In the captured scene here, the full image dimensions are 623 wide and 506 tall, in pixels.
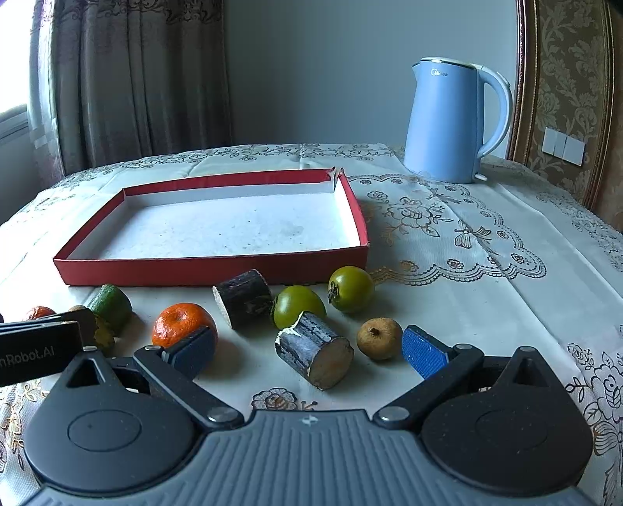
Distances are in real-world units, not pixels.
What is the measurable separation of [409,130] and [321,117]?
0.749m

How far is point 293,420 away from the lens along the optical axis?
0.182ft

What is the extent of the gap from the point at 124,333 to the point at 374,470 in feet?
0.711

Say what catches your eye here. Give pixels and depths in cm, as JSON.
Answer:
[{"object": "empty red tray", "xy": [210, 271], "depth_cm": 22.3}, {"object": "brown fruit", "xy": [378, 338], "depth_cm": 17.0}, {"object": "blue kettle", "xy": [455, 121], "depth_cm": 42.1}]

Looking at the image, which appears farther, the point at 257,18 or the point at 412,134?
the point at 257,18

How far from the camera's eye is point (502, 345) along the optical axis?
7.12 inches

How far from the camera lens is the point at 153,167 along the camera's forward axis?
0.549 metres

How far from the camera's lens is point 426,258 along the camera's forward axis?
0.277 m

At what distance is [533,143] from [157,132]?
132.5cm

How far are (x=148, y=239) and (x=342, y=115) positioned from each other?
3.460 feet

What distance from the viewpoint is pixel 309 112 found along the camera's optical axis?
45.18 inches

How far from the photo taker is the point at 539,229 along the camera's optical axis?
33.9 cm

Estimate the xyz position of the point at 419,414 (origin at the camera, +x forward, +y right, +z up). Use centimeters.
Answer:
(5.6, 2.5, -3.5)

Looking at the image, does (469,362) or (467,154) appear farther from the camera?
(467,154)

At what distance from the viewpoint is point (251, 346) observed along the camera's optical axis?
190 millimetres

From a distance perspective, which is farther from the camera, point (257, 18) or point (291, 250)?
point (257, 18)

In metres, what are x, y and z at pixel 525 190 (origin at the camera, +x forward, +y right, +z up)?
(0.478, 0.457, 0.144)

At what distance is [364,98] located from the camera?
3.456 ft
